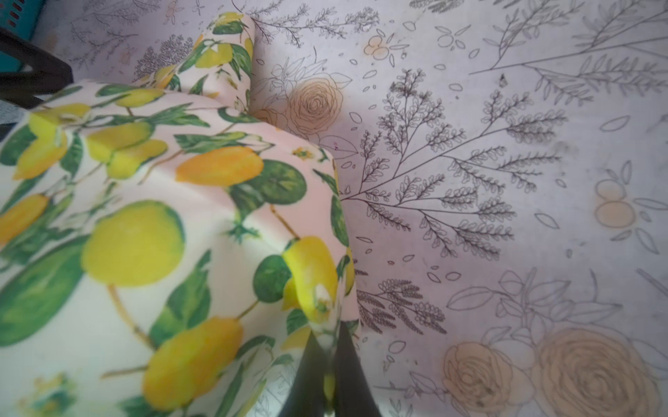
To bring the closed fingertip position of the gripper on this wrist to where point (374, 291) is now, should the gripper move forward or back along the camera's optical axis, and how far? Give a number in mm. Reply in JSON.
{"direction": "forward", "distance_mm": 28}

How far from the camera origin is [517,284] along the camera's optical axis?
106mm

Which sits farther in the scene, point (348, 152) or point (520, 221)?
point (348, 152)

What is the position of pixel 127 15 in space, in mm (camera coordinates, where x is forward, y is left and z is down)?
(241, 209, -182)

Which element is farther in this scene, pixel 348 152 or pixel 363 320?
pixel 348 152

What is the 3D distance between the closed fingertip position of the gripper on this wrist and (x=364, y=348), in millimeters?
36

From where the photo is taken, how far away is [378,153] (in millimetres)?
136

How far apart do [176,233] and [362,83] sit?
0.13 meters

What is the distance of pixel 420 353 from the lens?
0.366 ft

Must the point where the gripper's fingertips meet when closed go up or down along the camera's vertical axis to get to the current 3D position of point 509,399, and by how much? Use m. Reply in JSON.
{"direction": "down", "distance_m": 0.028}

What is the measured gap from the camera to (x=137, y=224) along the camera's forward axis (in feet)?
0.20

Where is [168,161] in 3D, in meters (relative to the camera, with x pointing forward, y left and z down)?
(0.071, 0.049, -0.012)

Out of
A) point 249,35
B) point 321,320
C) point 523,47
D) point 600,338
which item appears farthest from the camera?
point 249,35

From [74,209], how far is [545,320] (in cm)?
17.3

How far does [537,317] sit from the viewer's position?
102 mm

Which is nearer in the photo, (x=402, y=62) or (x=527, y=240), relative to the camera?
(x=527, y=240)

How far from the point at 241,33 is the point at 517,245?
0.664 feet

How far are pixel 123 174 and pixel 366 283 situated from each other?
109mm

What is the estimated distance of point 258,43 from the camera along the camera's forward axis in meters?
0.18

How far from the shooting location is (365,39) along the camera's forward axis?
0.502ft

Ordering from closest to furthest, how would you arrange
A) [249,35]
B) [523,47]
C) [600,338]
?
[600,338], [523,47], [249,35]

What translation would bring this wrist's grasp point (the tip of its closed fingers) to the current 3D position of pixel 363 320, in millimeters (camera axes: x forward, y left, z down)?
(27, -18, 6)

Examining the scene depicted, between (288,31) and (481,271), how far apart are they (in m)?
0.19

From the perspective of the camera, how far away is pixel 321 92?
0.15 metres

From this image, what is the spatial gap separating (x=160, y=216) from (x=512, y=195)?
142mm

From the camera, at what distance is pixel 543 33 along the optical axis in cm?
12.2

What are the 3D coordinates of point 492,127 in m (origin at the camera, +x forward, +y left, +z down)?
(0.121, -0.084, -0.037)
